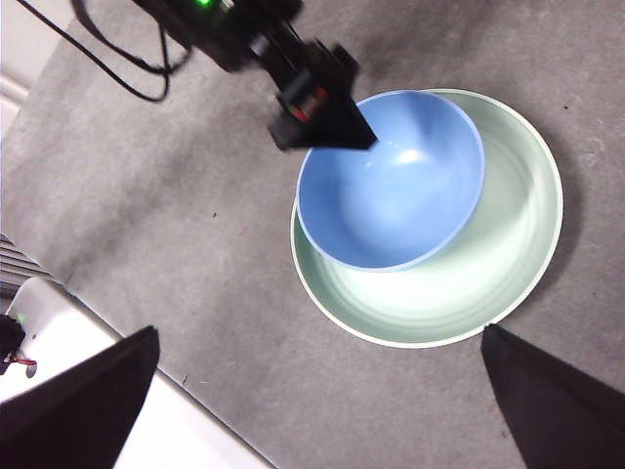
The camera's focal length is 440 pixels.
(1) Where does the plate at (468, 283) sit laterally compared with the fingertips in centimeters?
Solution: 10.4 centimetres right to line up with the plate at (468, 283).
(2) find the forward offset of the plate at (468, 283) from the fingertips along the tool axis
Use centimeters.
Solution: Approximately 17.3 centimetres.
(3) How far left/right must the TCP travel to sit in line with the bowl at (391, 181) in centimeters?
Solution: About 5.7 centimetres right, I think.
(4) What advance is still needed to bring the fingertips level with the bowl at (391, 181) in centimeters?
Solution: Close to 24.6 centimetres.
